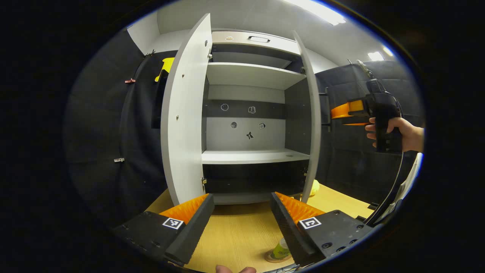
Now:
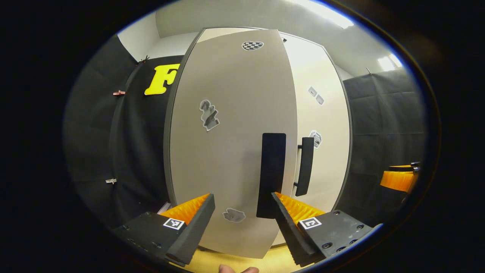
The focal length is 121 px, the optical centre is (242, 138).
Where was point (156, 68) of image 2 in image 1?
[164, 60]
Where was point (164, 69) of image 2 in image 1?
[170, 60]
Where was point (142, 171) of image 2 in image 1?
[151, 147]
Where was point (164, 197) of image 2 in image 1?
hidden
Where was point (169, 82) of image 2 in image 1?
hidden
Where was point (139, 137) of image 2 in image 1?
[150, 116]
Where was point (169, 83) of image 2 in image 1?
hidden
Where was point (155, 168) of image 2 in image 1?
hidden
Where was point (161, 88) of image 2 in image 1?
hidden
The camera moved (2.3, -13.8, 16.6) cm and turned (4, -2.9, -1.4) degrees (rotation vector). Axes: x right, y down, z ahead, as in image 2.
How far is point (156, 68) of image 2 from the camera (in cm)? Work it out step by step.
In image 1: (164, 60)
Lens distortion: too large to triangulate
Estimated depth ≈ 61.2 cm
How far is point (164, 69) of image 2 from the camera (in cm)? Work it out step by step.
In image 1: (170, 60)
Lens distortion: too large to triangulate
Estimated depth ≈ 63.5 cm
